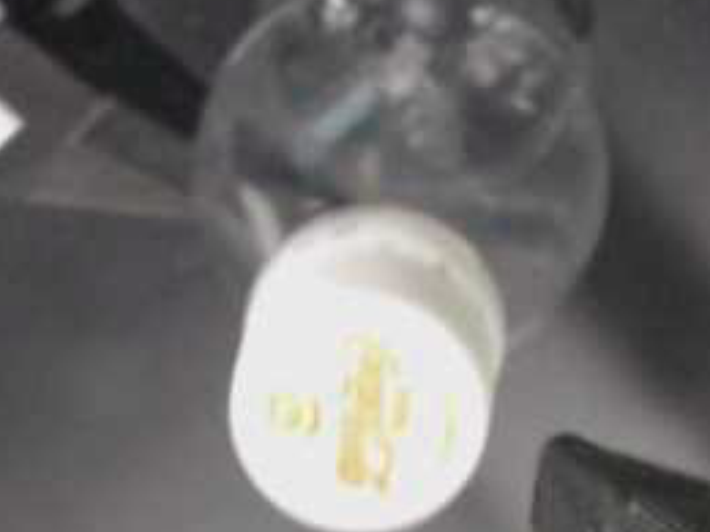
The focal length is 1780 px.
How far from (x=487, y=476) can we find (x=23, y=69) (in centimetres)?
18.4

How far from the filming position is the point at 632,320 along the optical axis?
16.32 inches

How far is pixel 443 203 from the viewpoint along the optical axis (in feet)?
0.874

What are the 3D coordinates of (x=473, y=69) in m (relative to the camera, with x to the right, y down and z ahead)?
(0.018, -0.029, 0.272)

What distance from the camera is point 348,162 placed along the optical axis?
26.7 cm

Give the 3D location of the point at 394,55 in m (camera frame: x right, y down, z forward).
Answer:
(0.006, -0.031, 0.271)

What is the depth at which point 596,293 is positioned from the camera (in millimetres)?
413

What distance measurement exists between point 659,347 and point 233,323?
0.100 m

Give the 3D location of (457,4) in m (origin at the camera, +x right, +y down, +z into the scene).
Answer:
(0.015, -0.040, 0.275)

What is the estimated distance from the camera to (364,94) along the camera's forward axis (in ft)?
0.882

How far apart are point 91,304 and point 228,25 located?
0.250 ft

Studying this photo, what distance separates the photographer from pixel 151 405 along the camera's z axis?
1.425 feet

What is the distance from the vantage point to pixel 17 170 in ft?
0.994

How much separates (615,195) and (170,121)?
0.419 ft

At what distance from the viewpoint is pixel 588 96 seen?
0.928 ft

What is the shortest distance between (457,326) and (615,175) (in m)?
0.202

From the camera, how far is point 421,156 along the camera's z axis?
10.52 inches
